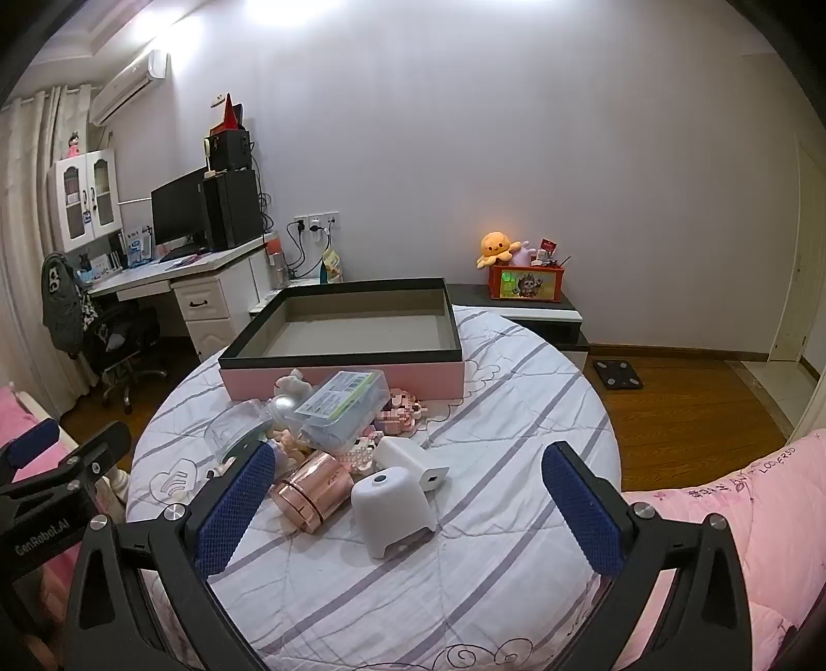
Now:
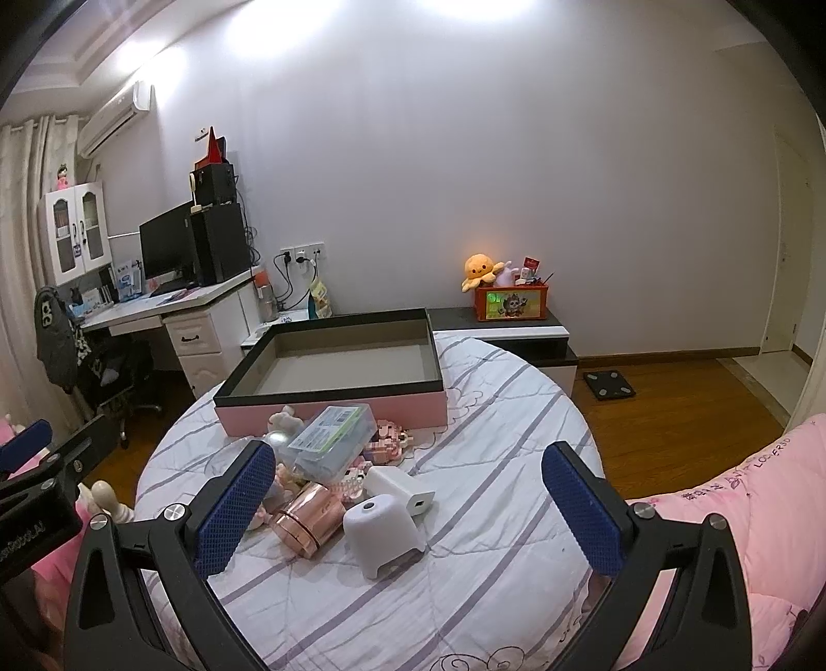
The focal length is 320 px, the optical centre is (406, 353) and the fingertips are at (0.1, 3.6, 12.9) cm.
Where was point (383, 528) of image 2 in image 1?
[392, 504]
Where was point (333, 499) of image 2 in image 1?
[340, 470]
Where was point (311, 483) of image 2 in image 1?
[317, 452]
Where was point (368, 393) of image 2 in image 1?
[382, 359]
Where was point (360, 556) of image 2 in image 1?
[365, 533]
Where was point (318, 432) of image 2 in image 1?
[328, 397]
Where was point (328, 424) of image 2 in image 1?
[338, 389]
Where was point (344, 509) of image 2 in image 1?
[351, 481]
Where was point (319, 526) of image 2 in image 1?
[324, 499]
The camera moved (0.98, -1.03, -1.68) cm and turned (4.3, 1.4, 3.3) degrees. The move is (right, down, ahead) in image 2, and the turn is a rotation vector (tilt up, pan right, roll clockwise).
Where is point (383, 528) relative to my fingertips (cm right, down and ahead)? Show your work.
In image 1: (392, 504)
Lens distortion: too large to triangulate
Estimated depth ≈ 20.0 cm
Right of the camera ≈ -1.6 cm
Down from the camera ≈ 12.2 cm
From the fingertips = (right, down, depth) - fingertips = (-1.6, 12.2, 20.0) - (0.1, 3.6, 12.9) = (-1.7, 8.6, 7.1) cm
Between the fingers? no
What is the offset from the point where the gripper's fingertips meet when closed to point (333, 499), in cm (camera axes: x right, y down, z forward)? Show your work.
In image 1: (340, 470)
Lens distortion: small
With the camera's turn undone = (340, 470) rotated by (-4.3, -1.4, -3.3) degrees = (337, 503)
Parallax in x = 337 - 333 = 4 px, too small to triangulate
Estimated depth ≈ 23.3 cm
Right of the camera ≈ -5.9 cm
Down from the camera ≈ 11.8 cm
From the fingertips = (right, down, depth) - fingertips = (-5.9, 11.8, 23.3) - (0.1, 3.6, 12.9) = (-6.0, 8.2, 10.4) cm
Between the fingers? no
